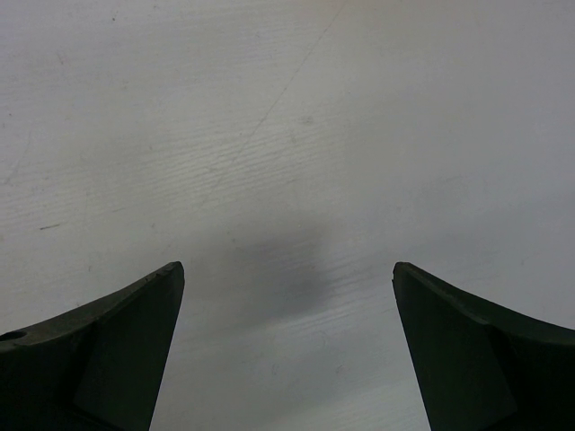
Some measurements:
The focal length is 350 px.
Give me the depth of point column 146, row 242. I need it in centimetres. ~18.9 centimetres
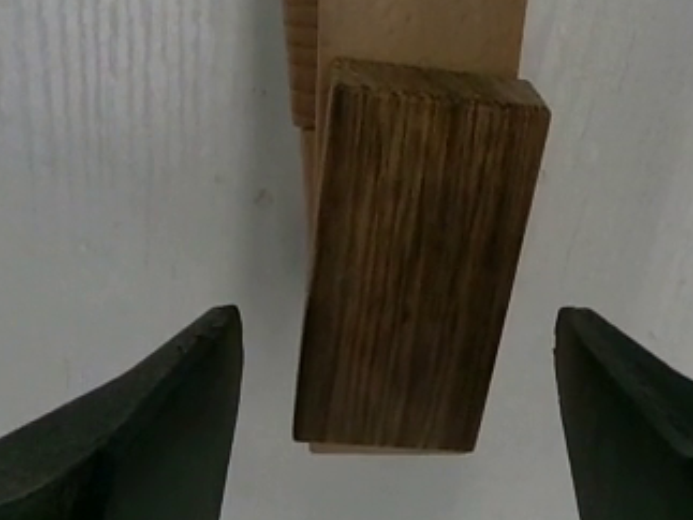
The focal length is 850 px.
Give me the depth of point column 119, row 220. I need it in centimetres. ~18.1 centimetres
